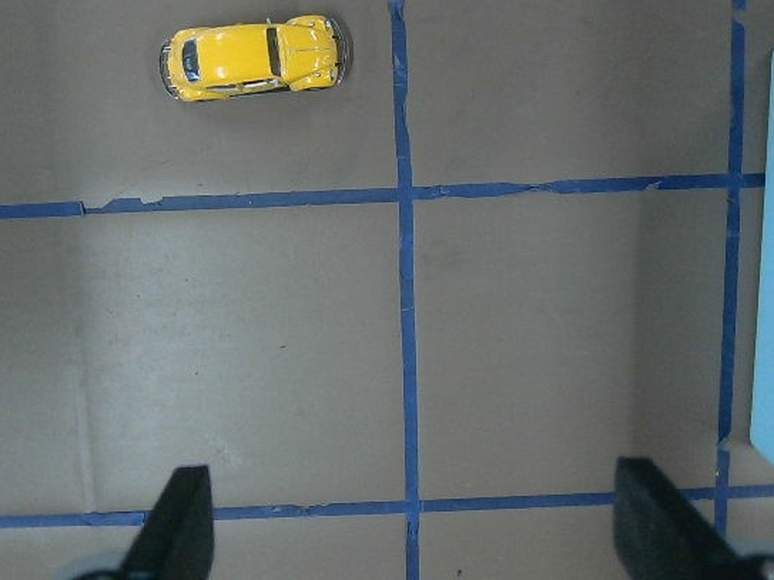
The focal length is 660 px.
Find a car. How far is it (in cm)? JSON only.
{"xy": [208, 63], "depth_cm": 42.5}
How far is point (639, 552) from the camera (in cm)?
13.2
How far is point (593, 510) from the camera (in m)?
0.515
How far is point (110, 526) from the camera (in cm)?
51.3
